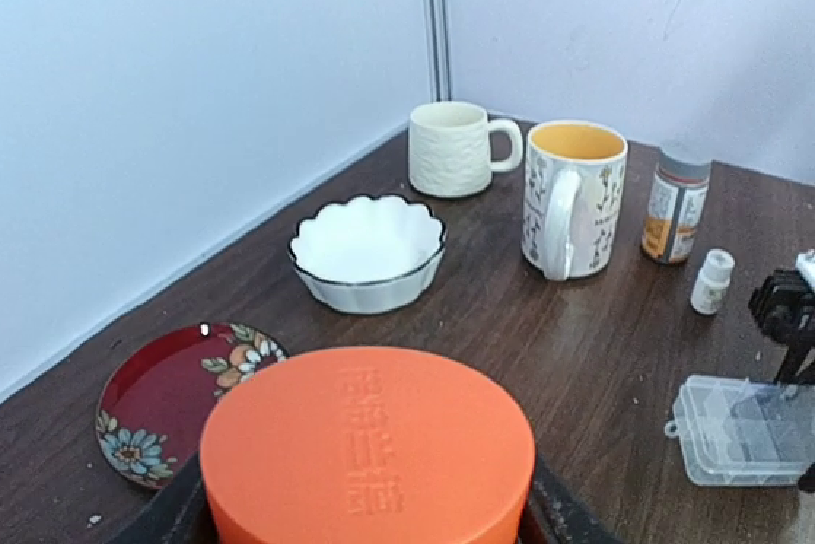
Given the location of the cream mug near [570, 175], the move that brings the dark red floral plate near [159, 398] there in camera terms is 31.5 cm right, 17.1 cm up and 1.4 cm forward.
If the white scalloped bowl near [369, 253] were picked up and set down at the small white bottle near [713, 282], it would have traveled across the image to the right.
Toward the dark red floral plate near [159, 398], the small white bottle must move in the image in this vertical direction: down.
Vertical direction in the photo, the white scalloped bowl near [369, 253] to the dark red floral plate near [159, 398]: down.
